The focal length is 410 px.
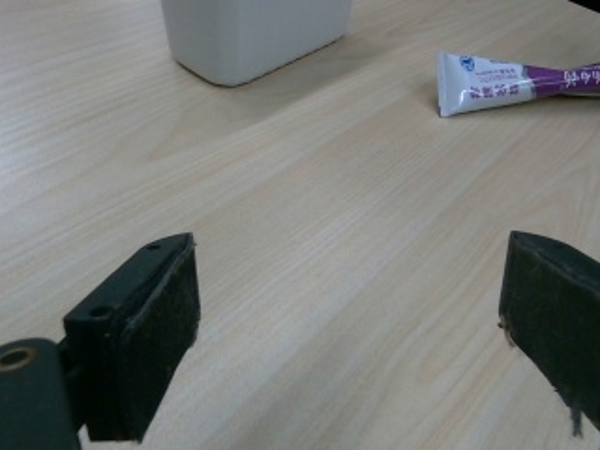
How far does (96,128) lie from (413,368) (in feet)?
0.701

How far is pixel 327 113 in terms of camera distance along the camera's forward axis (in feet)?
0.913

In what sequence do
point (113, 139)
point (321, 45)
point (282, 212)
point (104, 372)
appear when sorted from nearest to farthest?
1. point (104, 372)
2. point (282, 212)
3. point (113, 139)
4. point (321, 45)

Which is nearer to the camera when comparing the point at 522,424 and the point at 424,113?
the point at 522,424

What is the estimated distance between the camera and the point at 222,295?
0.586 feet

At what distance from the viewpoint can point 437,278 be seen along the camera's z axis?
19.7 cm

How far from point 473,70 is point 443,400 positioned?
231mm

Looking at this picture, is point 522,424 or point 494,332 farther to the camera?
point 494,332

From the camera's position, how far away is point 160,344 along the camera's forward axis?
78mm

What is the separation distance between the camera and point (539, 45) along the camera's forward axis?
1.254 feet

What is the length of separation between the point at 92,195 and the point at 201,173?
5.5 centimetres

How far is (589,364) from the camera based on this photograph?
0.068m

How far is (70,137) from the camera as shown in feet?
0.756

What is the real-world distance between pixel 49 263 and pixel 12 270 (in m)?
0.014

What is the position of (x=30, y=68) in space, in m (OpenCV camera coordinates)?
(-0.173, -0.101, 0.266)

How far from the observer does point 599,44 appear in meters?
0.400

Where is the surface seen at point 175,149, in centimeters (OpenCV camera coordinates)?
(-7.1, -4.4, 23.5)
